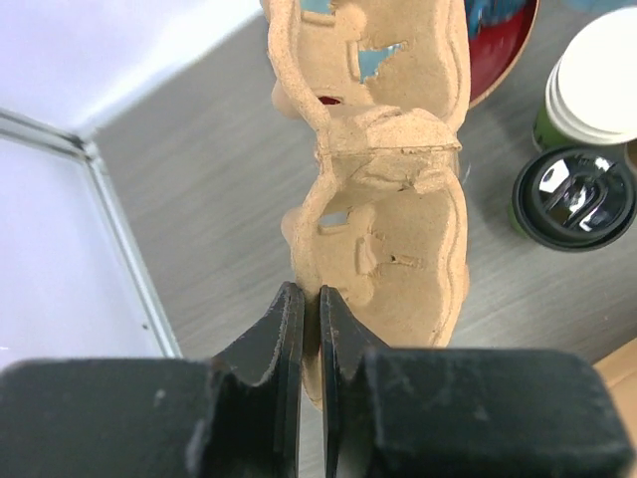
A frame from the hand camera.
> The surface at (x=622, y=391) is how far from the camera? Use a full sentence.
The surface at (x=622, y=391) is at a depth of 0.368 metres.
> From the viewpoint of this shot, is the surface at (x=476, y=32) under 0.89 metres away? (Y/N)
Y
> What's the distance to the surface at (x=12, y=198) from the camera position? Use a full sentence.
The picture puts the surface at (x=12, y=198) at a depth of 0.490 metres.
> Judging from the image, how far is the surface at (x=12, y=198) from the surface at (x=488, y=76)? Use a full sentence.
Measured in 3D, the distance from the surface at (x=12, y=198) to the surface at (x=488, y=76) is 0.593 metres.
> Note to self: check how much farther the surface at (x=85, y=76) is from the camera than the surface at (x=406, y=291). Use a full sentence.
The surface at (x=85, y=76) is farther from the camera than the surface at (x=406, y=291) by 0.329 metres.
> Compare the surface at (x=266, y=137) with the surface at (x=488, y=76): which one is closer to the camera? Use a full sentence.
Comparing the surface at (x=266, y=137) with the surface at (x=488, y=76), the nearer to the camera is the surface at (x=488, y=76).
